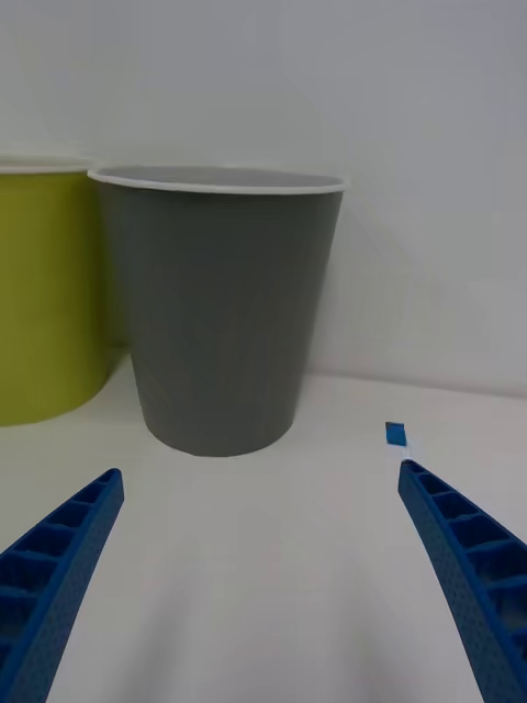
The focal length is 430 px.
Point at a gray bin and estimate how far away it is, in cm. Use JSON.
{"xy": [224, 311], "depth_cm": 31.7}
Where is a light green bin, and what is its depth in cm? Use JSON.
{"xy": [43, 298], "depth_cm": 36.9}
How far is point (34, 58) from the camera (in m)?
0.422
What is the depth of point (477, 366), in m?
0.504
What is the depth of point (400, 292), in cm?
47.6
